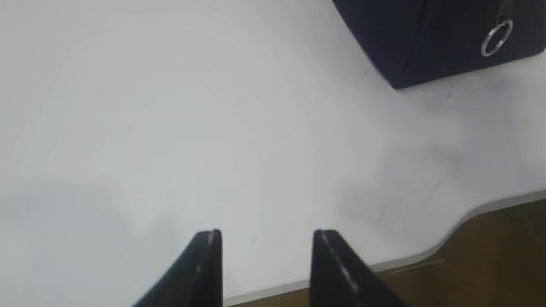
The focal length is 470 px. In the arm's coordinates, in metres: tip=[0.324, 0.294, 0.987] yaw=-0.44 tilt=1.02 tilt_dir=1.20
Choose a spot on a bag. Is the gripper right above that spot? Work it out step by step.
Bag: at (438, 3)
Going straight down, the gripper lands: below the picture
Offset right in the picture ≈ 0.111 m
Offset up in the picture ≈ 0.229 m
Picture right, in the arm's axes = (cos(yaw), sin(yaw)) = (cos(-0.44), sin(-0.44)) = (0.905, -0.426)
Picture up, in the arm's axes = (-sin(yaw), cos(yaw)) = (0.426, 0.905)
Move = offset right · picture right + offset up · picture up = 0.111 · (0.905, -0.426) + 0.229 · (0.426, 0.905) = (0.198, 0.160) m
Target = tip + move = (0.324, 0.294) + (0.198, 0.160) = (0.522, 0.454) m
Distance to move = √(0.198² + 0.160²) = 0.255 m
Lined up (within 0.02 m)? 0.255 ≥ 0.02, so no
